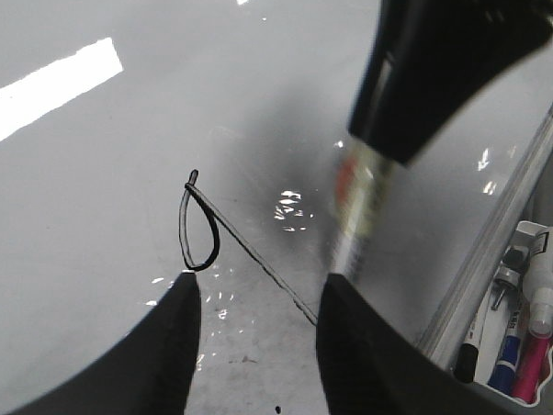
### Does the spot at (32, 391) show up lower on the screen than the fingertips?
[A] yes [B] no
[A]

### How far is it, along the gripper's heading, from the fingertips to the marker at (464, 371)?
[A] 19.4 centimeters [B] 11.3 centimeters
[A]

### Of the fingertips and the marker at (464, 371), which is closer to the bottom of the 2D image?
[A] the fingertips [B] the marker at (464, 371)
[B]

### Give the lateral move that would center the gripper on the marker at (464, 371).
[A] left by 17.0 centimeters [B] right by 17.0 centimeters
[B]

